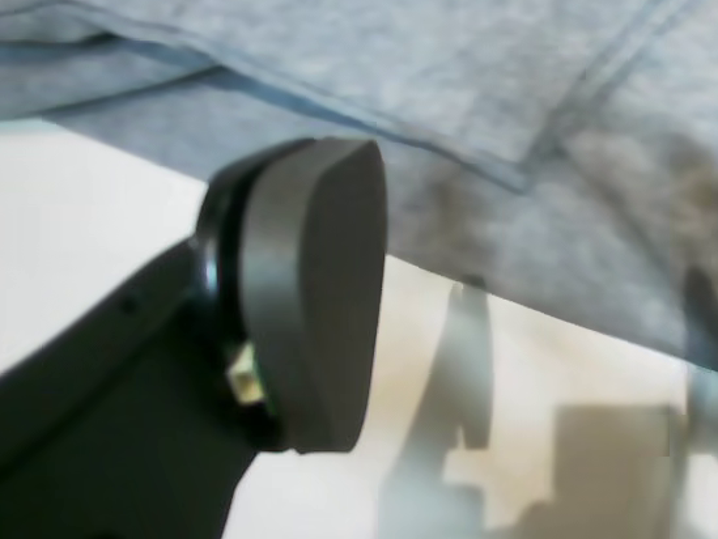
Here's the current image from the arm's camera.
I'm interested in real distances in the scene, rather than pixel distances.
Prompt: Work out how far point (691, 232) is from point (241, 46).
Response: Around 13.2 cm.

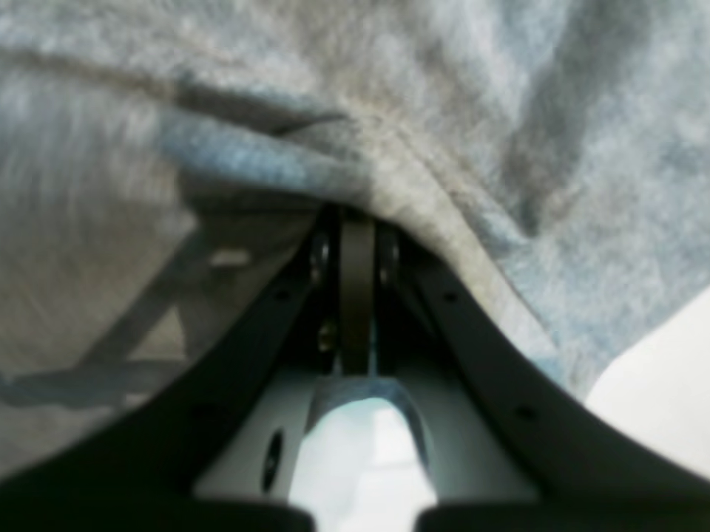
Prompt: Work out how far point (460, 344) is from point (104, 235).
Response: Around 8.8 cm.

